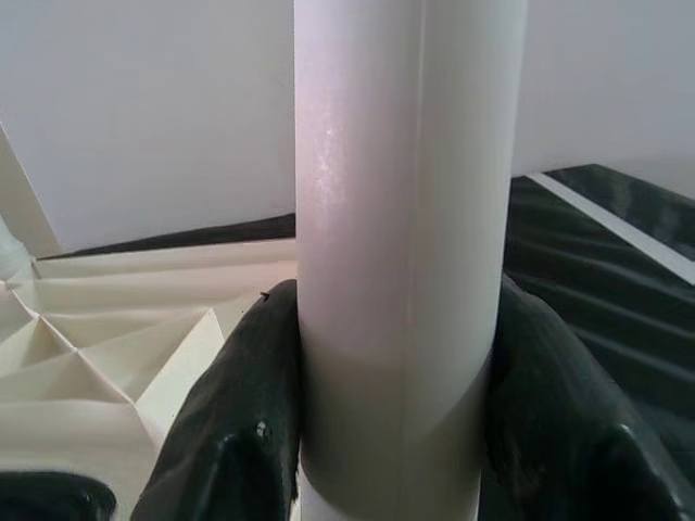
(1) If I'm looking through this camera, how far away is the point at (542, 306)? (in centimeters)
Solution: 7.3 cm
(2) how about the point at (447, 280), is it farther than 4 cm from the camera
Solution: Yes
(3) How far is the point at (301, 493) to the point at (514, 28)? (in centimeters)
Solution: 8.4 cm
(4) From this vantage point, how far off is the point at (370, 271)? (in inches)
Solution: 2.4 in
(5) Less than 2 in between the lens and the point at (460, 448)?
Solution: No
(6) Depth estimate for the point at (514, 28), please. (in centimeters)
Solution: 6.1 cm
